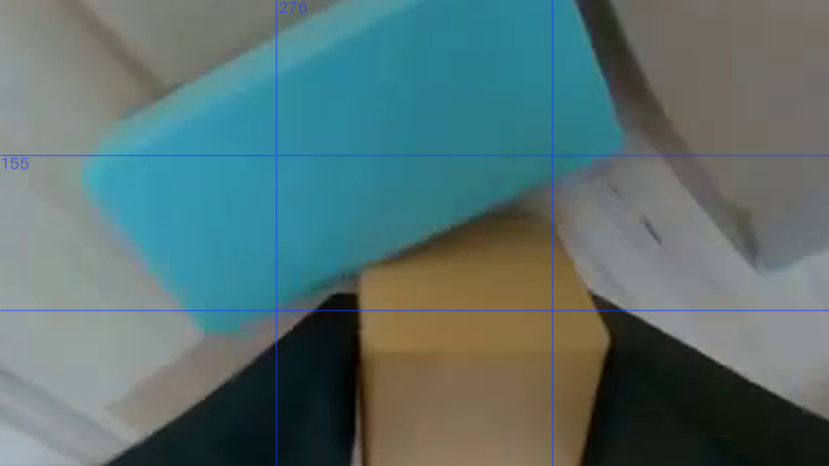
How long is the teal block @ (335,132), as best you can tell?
About 0.055 metres
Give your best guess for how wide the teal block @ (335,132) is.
About 0.029 metres
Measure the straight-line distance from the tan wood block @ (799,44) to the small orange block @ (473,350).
About 0.058 metres
